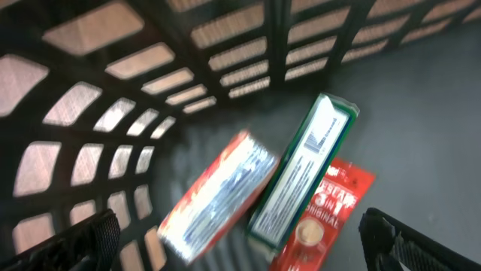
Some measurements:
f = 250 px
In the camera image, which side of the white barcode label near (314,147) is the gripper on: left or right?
Left.
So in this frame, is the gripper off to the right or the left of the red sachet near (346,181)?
Left.
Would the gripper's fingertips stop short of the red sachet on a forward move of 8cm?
No.
